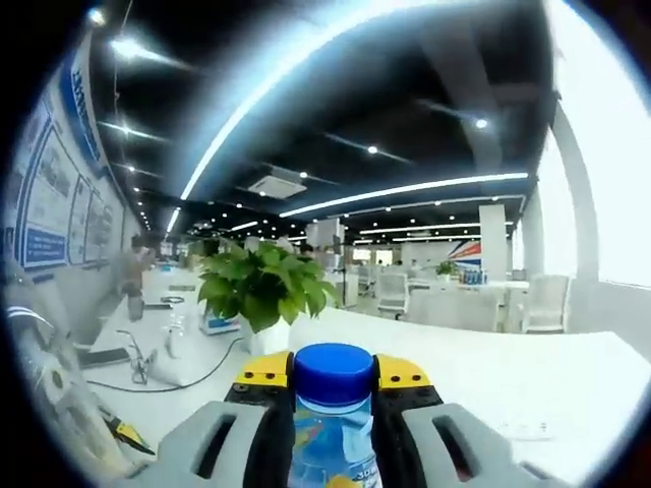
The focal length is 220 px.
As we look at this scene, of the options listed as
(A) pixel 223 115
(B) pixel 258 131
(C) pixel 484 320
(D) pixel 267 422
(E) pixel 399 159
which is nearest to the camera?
(D) pixel 267 422

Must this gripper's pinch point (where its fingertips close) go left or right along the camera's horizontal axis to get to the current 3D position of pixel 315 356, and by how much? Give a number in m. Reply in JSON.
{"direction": "left", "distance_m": 0.020}

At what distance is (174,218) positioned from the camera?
165.48 inches

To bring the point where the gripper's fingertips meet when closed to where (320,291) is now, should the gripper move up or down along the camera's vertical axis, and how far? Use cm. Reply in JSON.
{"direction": "down", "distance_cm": 4.8}

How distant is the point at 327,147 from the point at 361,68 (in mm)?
1455

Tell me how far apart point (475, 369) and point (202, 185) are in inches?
195.46

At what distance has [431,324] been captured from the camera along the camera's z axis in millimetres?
912

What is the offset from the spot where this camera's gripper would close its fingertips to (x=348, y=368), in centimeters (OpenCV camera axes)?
(-0.5, -0.4, -4.4)

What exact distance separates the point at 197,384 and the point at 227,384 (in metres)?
0.07

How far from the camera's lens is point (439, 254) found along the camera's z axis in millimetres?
4515

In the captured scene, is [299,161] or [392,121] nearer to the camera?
[392,121]

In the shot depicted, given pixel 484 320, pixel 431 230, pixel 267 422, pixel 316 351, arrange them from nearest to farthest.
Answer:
pixel 267 422, pixel 316 351, pixel 484 320, pixel 431 230

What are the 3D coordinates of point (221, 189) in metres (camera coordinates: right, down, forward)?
(-2.420, -1.309, 4.063)

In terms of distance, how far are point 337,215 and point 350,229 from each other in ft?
1.50

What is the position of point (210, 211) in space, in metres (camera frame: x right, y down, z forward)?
(-2.997, -0.933, 4.560)

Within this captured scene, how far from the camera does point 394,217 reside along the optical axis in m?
4.88

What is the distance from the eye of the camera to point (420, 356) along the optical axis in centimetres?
55.1

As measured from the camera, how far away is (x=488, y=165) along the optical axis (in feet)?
8.85

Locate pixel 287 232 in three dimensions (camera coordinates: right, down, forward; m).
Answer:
(-1.085, -0.424, 4.953)

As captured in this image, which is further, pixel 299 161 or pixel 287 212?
pixel 287 212

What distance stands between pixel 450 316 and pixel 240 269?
88.4 cm

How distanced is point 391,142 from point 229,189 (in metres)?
3.32

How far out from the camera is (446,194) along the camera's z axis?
392.4 cm

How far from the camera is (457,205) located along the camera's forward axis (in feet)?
14.12

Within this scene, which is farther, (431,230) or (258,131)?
(431,230)

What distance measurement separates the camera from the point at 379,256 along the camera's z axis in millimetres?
4797

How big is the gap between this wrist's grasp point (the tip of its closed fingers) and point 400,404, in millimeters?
70
